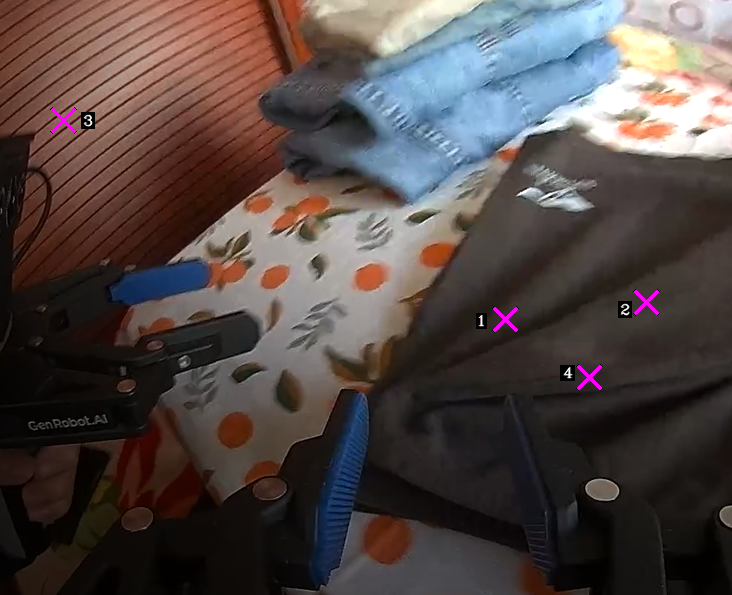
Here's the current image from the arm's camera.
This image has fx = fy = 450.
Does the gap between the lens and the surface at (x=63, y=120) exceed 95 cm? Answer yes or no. No
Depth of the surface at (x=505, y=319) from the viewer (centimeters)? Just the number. 19.2
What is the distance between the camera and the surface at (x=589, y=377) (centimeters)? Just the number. 15.2
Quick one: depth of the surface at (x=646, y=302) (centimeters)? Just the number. 16.7
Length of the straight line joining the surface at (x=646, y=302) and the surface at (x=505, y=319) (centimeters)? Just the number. 6.2
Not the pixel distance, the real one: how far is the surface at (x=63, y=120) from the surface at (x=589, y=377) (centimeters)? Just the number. 75.9
